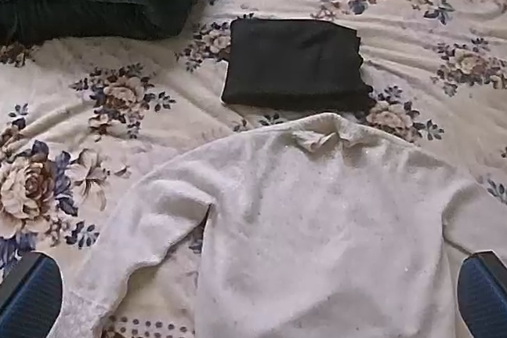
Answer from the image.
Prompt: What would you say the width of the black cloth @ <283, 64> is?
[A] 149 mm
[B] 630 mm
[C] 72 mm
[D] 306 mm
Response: D

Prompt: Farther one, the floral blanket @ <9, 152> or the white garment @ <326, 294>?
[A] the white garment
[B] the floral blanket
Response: B

